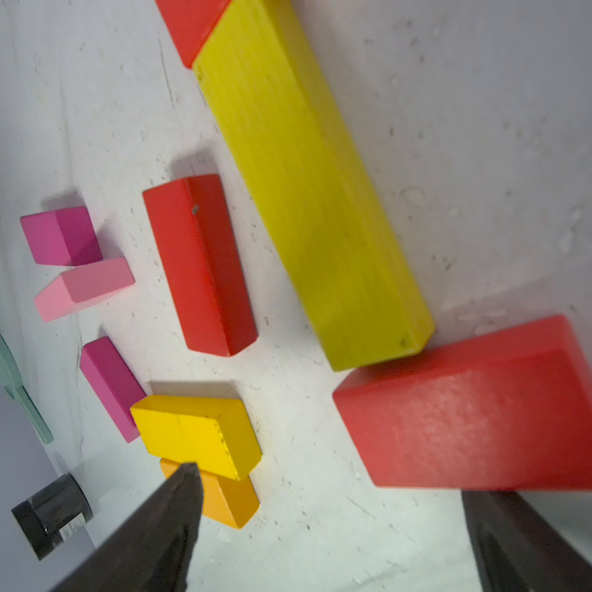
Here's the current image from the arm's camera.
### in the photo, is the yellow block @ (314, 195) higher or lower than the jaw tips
higher

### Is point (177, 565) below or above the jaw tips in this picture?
below

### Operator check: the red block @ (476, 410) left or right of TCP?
right

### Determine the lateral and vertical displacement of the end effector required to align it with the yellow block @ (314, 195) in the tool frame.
left by 5 millimeters, then up by 71 millimeters

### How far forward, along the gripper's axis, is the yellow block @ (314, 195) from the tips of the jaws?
19 millimeters

